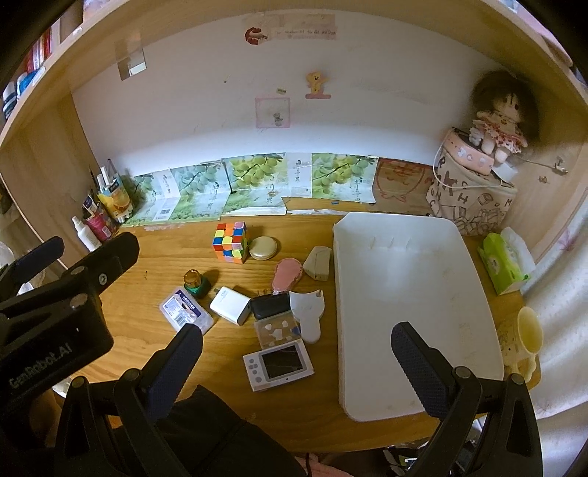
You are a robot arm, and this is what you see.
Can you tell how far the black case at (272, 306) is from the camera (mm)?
Close to 339 mm.

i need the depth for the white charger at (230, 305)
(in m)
I'd say 0.334 m.

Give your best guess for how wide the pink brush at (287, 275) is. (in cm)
I'd estimate 4.3 cm.

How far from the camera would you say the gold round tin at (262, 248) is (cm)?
Roughly 41.5 cm from the viewpoint.

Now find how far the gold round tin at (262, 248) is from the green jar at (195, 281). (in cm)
Straight line: 13.5 cm.

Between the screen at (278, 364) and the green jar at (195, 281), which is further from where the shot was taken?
The green jar.

